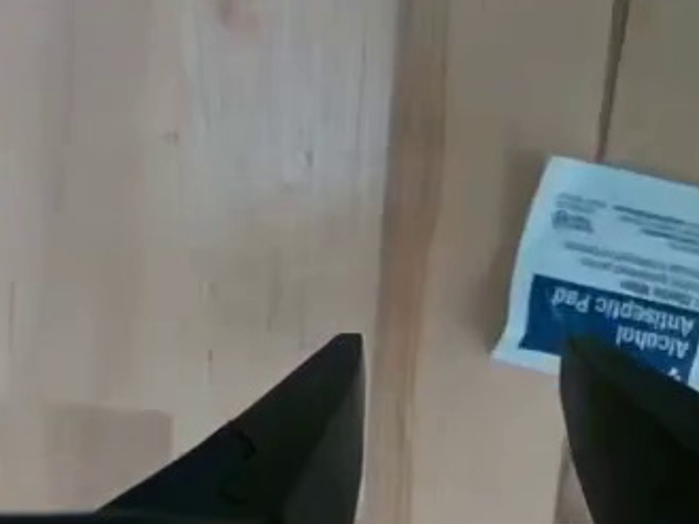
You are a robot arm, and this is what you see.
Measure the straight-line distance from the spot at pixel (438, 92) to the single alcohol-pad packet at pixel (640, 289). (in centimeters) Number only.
5.9
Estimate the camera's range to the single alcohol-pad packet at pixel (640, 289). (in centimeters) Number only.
14.3
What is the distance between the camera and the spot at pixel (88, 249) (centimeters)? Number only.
15.5
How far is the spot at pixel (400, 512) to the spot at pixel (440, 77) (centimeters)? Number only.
9.8
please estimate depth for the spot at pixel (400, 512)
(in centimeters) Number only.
16.0
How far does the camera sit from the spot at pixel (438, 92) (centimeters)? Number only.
14.2
